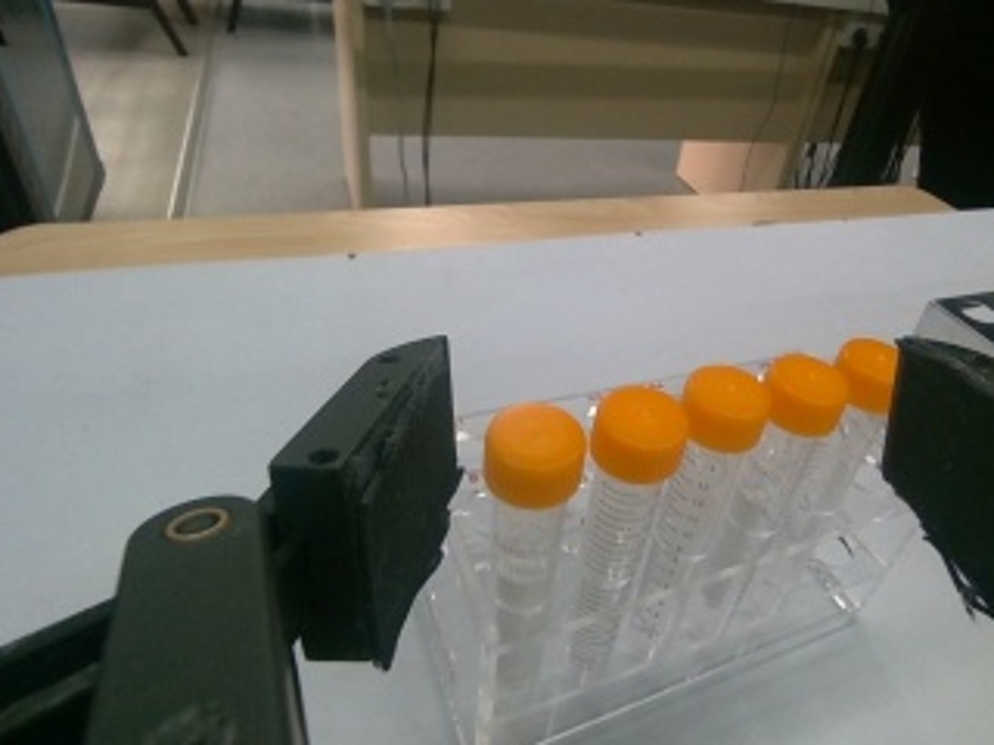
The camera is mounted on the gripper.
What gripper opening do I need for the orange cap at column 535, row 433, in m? 0.019
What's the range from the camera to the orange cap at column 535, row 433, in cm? 13.8
